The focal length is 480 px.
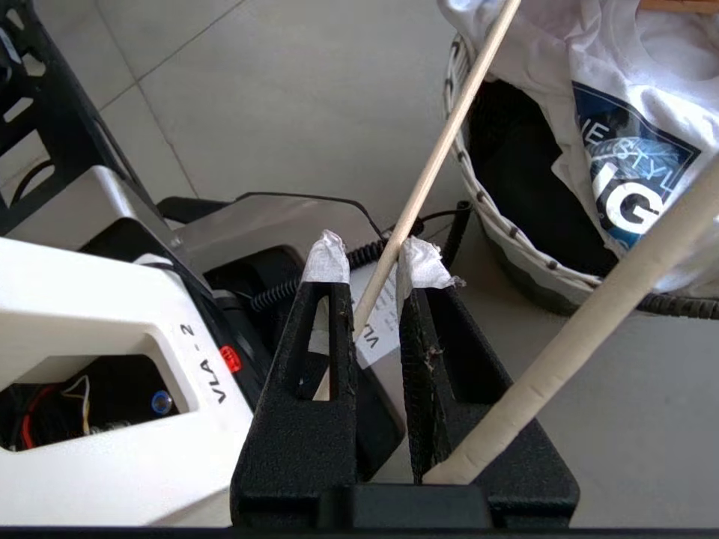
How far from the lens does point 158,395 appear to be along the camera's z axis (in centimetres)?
36.0

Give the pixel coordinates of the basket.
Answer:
(510, 231)

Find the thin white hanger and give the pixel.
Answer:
(427, 172)

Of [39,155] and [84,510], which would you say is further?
[39,155]

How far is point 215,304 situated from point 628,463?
0.634 m

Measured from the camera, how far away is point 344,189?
85.0cm

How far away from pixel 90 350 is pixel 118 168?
17.0 centimetres

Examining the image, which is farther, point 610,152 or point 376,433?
point 376,433

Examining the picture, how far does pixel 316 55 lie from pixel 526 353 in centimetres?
64.2

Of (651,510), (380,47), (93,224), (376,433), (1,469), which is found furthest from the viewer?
(380,47)

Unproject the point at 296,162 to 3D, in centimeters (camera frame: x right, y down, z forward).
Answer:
(-11.6, -19.4, 87.7)

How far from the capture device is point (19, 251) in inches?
8.74

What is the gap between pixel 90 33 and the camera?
1.039 meters

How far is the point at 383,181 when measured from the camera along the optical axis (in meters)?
0.835

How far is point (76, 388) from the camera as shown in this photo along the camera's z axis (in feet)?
1.199

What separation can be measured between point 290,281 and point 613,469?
1.744 feet

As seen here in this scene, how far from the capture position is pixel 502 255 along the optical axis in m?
0.679

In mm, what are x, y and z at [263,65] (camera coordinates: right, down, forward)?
(-186, -394, 924)

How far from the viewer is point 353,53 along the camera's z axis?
88.5 centimetres
